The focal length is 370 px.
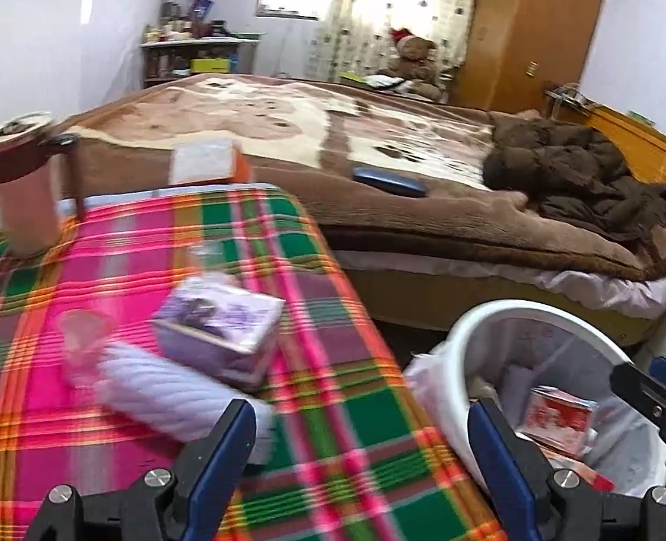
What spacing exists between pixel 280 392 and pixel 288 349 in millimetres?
36

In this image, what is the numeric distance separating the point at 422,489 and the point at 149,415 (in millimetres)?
158

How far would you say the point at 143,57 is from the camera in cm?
190.4

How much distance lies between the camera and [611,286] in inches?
24.84

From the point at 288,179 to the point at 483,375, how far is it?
0.433m

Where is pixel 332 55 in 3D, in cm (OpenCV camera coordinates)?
(-3.1, -152.0, 225.8)

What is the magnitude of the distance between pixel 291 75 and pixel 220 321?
8.642 feet

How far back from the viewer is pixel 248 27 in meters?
2.175

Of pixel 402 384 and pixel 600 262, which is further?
pixel 600 262

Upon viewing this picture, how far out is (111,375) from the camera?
176 millimetres

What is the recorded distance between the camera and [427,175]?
2.662ft

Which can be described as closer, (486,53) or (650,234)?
(650,234)

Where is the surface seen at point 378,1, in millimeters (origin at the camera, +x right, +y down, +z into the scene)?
(264, -1889, 2025)

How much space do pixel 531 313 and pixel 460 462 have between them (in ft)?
0.644

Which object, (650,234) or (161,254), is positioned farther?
(650,234)

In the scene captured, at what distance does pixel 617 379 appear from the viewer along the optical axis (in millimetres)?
138

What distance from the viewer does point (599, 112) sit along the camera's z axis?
133.9 cm

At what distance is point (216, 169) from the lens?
1.455 ft

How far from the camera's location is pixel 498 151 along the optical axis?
82.9 centimetres

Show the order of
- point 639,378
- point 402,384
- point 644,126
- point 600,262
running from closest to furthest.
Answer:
point 639,378
point 402,384
point 600,262
point 644,126

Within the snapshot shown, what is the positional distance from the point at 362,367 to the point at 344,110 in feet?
4.051

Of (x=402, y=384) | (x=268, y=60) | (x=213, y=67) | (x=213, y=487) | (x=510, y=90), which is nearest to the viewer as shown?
(x=213, y=487)

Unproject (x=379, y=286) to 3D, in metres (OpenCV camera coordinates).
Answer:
(0.080, 0.027, 0.622)
